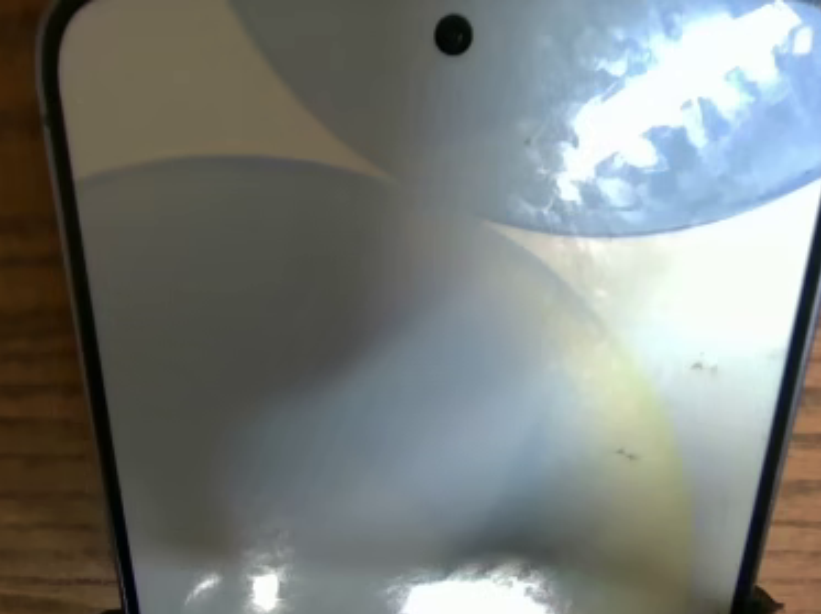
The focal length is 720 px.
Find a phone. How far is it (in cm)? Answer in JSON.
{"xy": [452, 218], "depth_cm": 6.9}
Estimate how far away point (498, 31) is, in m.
0.064
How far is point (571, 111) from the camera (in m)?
0.067
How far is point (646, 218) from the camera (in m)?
0.070
